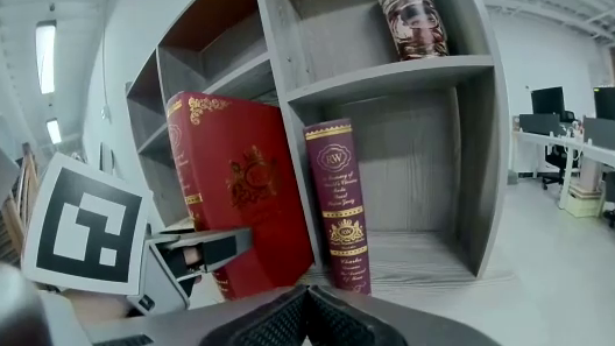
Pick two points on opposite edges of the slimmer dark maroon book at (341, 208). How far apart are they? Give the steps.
Physical size ≈ 4.2 cm
Opposite edges: (320, 211), (363, 205)
Apparent size = √((363 − 320)² + (211 − 205)²) = 43 px
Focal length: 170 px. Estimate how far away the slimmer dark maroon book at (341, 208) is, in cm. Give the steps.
Depth = focal length × physical size ÷ apparent size = 170 × 4.2 ÷ 43 = 16.6 cm
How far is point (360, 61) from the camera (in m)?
0.258
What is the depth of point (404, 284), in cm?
21.7
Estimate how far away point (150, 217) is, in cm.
59.4
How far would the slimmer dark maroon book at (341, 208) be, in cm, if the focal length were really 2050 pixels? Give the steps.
Depth = focal length × physical size ÷ apparent size = 2050 × 4.2 ÷ 43 = 200.2 cm
